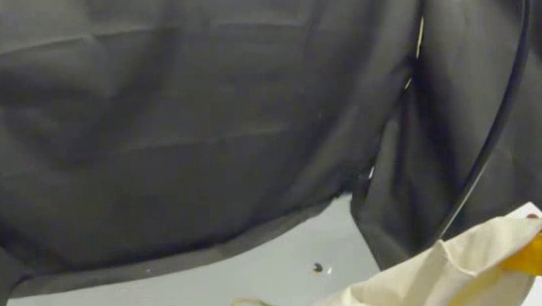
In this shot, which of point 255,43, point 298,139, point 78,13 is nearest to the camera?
point 78,13

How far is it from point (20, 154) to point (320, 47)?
84.9 centimetres

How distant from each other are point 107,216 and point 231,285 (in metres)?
0.624

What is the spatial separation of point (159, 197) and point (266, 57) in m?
0.541

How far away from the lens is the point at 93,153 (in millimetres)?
705

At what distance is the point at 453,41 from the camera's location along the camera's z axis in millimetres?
911

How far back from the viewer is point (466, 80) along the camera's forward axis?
98.3 centimetres

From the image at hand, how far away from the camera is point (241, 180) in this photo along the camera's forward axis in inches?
39.30

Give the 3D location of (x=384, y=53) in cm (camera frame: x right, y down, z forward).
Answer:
(36.7, -35.6, 91.6)

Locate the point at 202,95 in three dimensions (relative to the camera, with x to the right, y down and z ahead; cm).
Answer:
(-16.3, -16.3, 75.3)

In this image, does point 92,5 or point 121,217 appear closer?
point 92,5

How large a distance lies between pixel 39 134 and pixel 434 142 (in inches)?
53.17

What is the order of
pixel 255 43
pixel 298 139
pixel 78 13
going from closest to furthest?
1. pixel 78 13
2. pixel 255 43
3. pixel 298 139

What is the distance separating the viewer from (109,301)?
1.001m

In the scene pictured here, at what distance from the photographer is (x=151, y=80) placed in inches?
26.50

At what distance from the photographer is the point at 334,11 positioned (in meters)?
0.768

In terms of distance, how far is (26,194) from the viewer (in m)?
0.669

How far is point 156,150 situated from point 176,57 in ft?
0.917

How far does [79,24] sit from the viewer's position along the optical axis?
0.534 metres

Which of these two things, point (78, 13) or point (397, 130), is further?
point (397, 130)

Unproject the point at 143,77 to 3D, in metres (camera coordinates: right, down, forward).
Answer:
(-0.280, -0.202, 0.661)

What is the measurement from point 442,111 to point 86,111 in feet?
3.840

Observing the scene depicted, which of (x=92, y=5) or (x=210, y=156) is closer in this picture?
(x=92, y=5)
